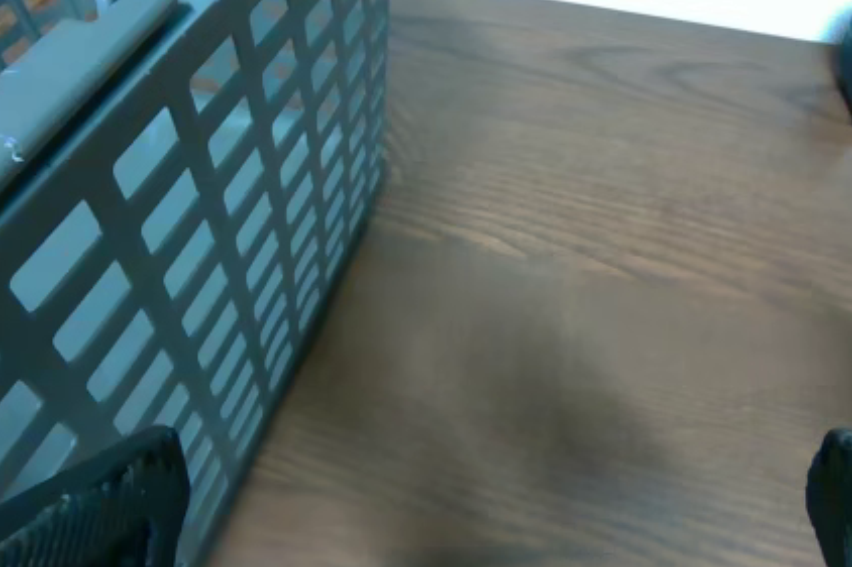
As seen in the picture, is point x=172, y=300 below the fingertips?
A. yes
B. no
B
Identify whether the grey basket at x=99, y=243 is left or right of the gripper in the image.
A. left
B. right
A
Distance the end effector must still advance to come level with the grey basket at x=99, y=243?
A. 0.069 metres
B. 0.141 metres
A
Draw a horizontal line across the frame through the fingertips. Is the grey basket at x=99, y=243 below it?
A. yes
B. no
B
